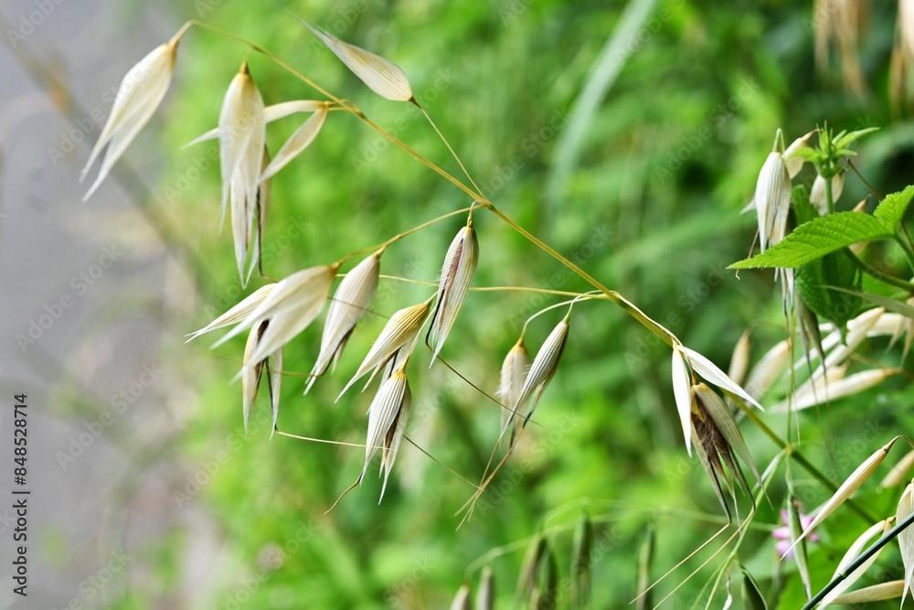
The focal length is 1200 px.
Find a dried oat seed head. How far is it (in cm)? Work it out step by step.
Pixel: (132, 107)
Endpoints: (83, 200), (173, 39)
Size in pixels = √((173 − 83)² + (200 − 39)²) = 184 px
Real size ≈ 2.8 cm
Depth = focal length × real size / size in pixels = 1200 × 2.8 / 184 = 18.3 cm
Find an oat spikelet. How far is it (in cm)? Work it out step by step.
Pixel: (240, 158)
Endpoints: (242, 63), (242, 284)
Size in pixels = 284 − 63 = 221 px
Real size ≈ 3.1 cm
Depth = focal length × real size / size in pixels = 1200 × 3.1 / 221 = 16.8 cm
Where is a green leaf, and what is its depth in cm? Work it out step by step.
Pixel: (821, 240)
Endpoints: (728, 267), (883, 219)
Size in pixels = √((883 − 728)² + (267 − 219)²) = 162 px
Real size ≈ 2.2 cm
Depth = focal length × real size / size in pixels = 1200 × 2.2 / 162 = 16.3 cm
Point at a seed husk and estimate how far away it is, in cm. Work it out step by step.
Pixel: (452, 285)
Endpoints: (429, 366), (471, 216)
Size in pixels = √((471 − 429)² + (366 − 216)²) = 156 px
Real size ≈ 2.2 cm
Depth = focal length × real size / size in pixels = 1200 × 2.2 / 156 = 16.9 cm
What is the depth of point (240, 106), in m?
0.171
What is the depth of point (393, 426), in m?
0.173
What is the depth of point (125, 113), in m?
0.179
